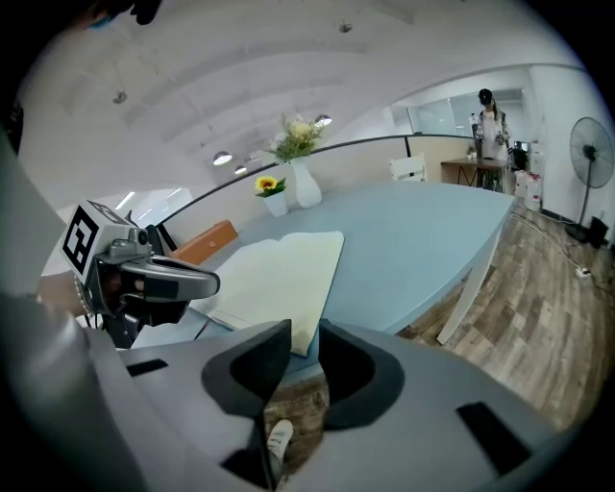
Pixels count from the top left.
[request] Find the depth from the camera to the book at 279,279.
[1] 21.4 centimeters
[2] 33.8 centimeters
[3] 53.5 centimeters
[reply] 1
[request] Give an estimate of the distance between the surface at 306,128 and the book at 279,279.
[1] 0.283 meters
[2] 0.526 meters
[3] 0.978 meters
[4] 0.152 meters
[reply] 2
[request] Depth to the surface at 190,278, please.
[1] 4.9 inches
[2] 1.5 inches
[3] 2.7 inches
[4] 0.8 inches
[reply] 1
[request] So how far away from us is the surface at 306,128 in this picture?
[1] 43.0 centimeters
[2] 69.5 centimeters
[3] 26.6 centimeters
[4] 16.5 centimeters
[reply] 1
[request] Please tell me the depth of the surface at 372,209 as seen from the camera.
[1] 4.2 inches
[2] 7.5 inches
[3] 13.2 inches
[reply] 3
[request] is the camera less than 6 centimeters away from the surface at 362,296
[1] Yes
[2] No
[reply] 2
